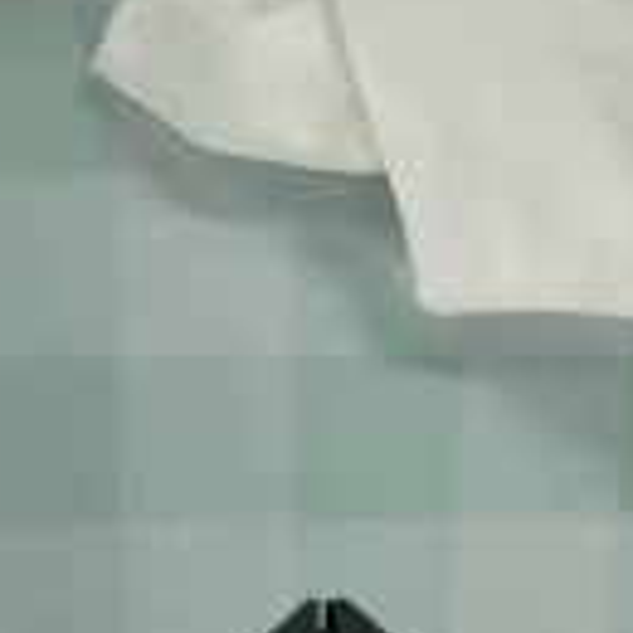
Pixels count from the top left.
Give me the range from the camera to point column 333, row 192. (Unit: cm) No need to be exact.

28 centimeters

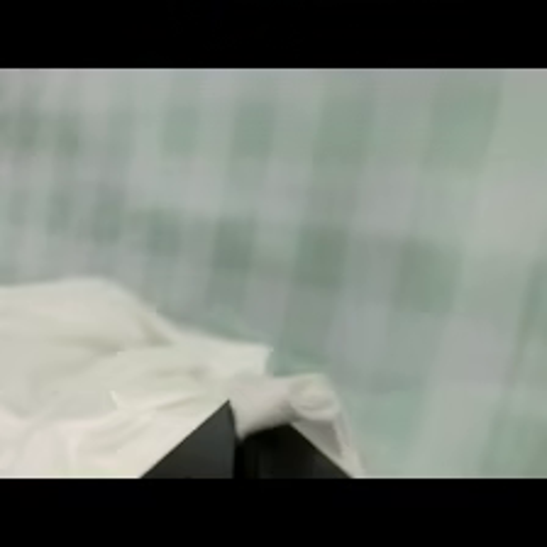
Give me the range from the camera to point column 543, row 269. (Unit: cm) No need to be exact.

33 centimeters

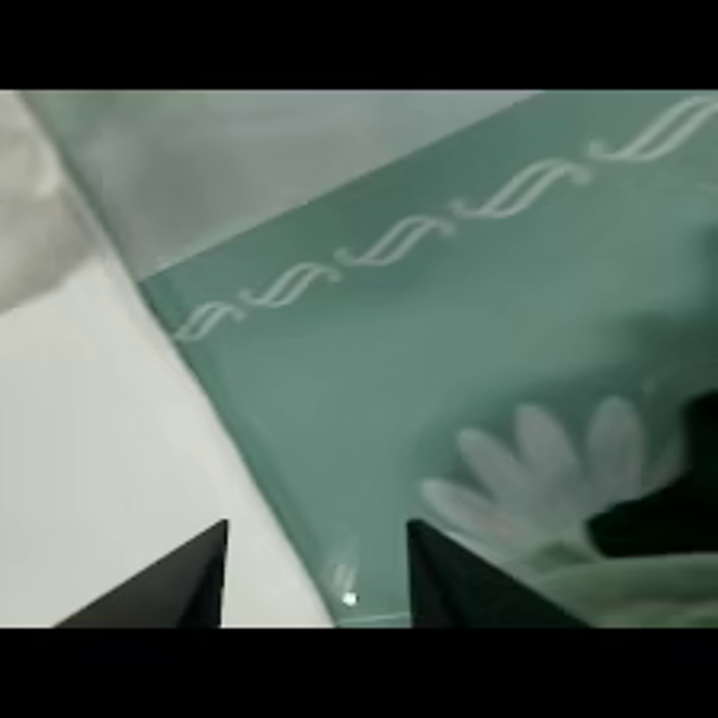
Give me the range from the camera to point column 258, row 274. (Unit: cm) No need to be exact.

25 centimeters

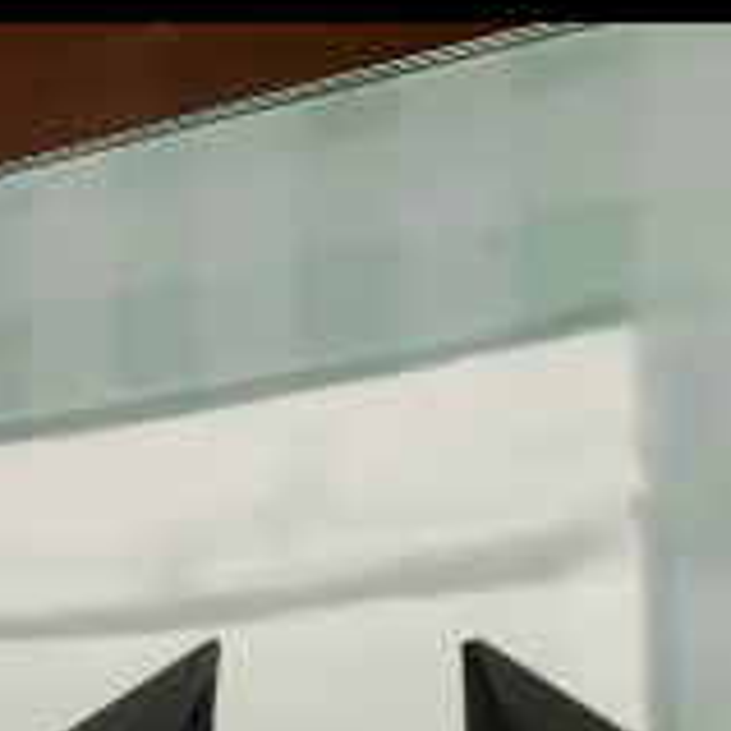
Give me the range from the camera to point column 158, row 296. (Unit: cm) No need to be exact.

42 centimeters

